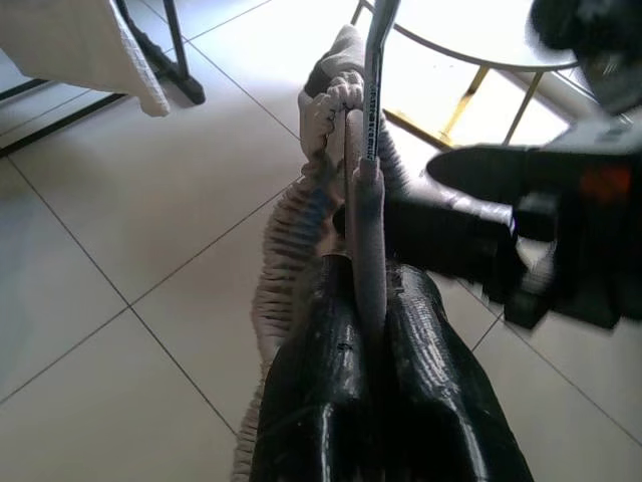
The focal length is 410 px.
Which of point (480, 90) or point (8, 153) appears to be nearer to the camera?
point (8, 153)

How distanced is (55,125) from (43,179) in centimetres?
15.6

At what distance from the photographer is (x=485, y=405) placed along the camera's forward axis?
57mm

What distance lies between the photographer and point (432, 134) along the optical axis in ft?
3.902

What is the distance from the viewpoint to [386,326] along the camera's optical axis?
0.068m

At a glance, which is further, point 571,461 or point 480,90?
point 480,90

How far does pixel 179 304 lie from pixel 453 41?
0.737 m

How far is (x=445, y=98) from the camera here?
1.265m

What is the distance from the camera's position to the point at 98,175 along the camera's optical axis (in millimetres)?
990

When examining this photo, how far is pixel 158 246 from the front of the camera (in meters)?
0.932

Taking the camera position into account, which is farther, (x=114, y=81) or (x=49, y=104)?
(x=49, y=104)

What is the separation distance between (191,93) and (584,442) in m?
1.269

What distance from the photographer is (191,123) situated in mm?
1093

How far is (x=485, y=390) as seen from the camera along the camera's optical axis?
60mm

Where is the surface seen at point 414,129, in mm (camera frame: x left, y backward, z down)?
(-256, -1185, -321)

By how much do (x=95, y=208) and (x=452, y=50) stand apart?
83.2 cm

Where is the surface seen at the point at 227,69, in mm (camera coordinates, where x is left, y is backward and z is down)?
(290, -1199, -500)

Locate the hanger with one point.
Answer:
(370,119)
